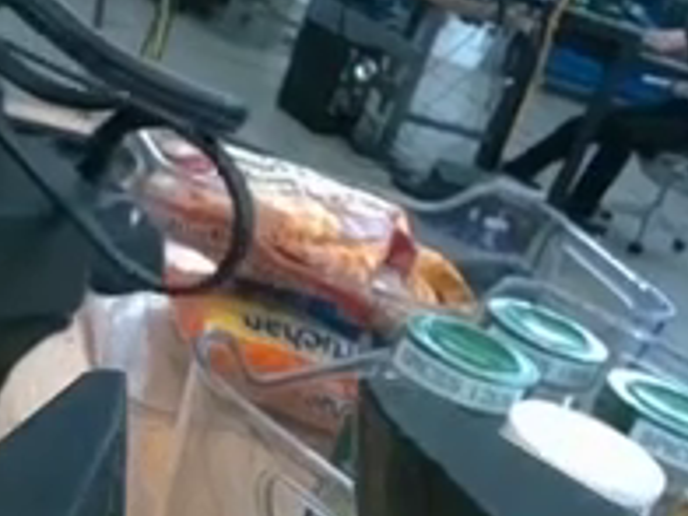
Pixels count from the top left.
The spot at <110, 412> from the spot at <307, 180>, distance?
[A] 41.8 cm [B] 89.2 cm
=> A
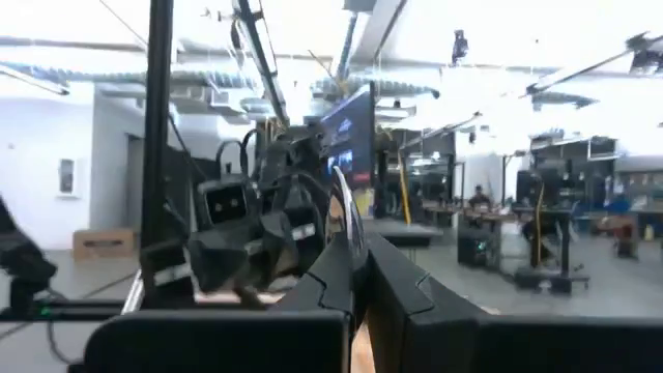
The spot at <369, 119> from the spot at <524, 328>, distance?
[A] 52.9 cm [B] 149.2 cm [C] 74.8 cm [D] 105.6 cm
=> D
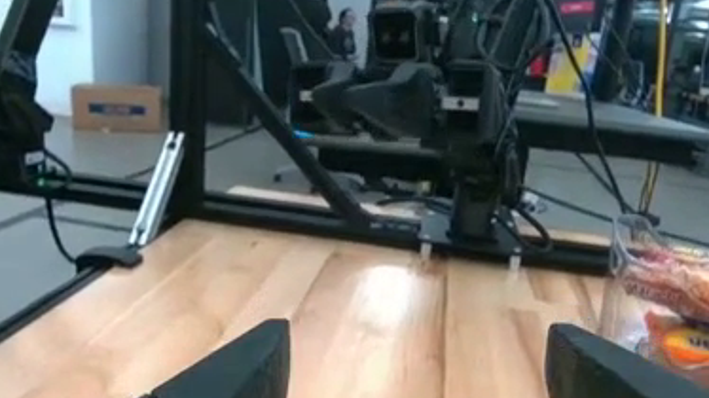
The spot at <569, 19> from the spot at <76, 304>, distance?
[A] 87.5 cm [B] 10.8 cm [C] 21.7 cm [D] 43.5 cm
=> A
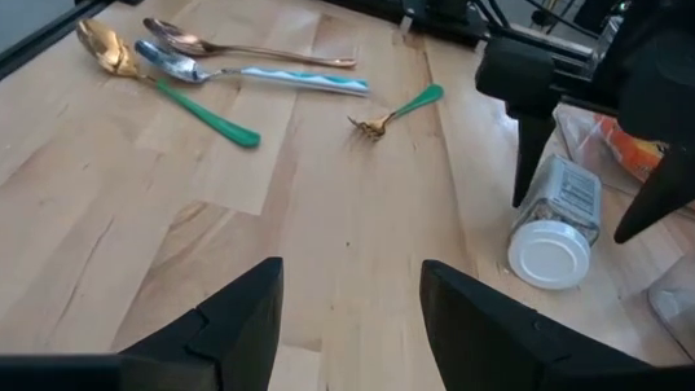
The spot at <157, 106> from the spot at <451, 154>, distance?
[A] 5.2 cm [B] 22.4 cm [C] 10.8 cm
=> B
